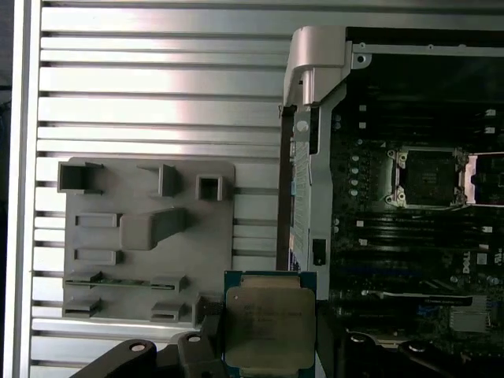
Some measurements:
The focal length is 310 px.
farthest of the socket and the grey holder tray	socket
width across the grey holder tray (cm)	21.7
3D distance between the chip at x=268, y=323 and the grey holder tray at x=150, y=236 (cm)	14.9
